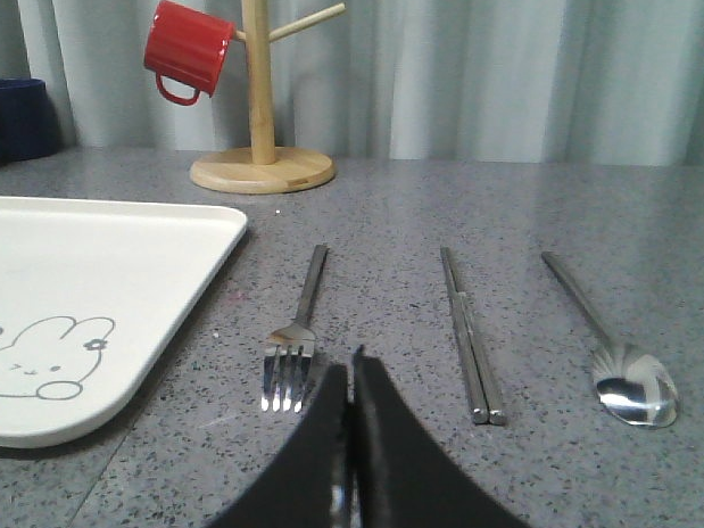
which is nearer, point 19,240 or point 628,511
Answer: point 628,511
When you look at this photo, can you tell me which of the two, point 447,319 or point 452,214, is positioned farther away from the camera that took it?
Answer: point 452,214
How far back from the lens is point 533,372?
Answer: 28.4 cm
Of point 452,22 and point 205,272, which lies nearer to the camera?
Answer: point 205,272
